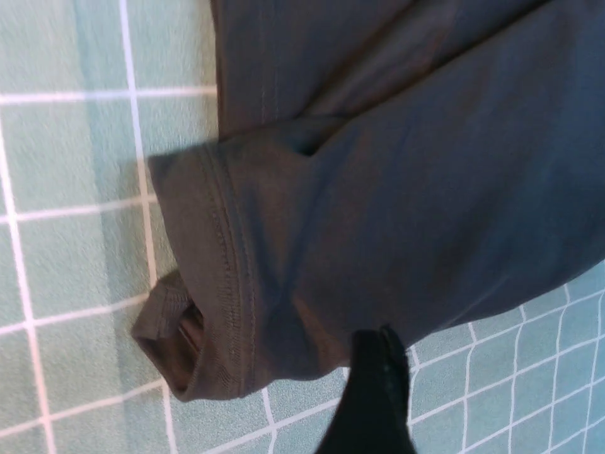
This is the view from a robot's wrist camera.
the spot at pixel <298, 265> depth (from camera) (centimeters): 21.7
the spot at pixel <495, 299> depth (from camera) (centimeters): 29.0
the spot at pixel <266, 365> depth (from camera) (centimeters): 21.3
the spot at pixel <111, 222> depth (from camera) (centimeters): 21.6
the spot at pixel <341, 305> depth (from camera) (centimeters): 22.9
the spot at pixel <603, 314> depth (from camera) (centimeters): 42.9
the spot at pixel <592, 64> camera range (centimeters): 29.9
the spot at pixel <111, 222> ↔ the spot at pixel <592, 64> distance (centimeters): 25.2
